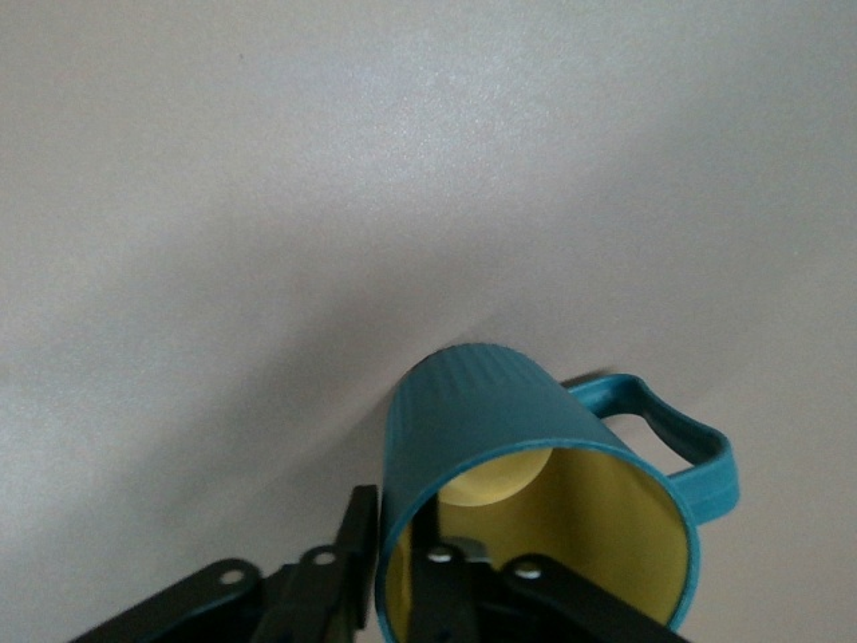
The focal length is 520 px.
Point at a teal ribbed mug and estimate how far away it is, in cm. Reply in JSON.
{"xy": [540, 505], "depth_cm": 21.0}
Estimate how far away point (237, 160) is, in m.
0.183
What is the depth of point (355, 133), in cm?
18.5
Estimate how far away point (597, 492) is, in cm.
18.2
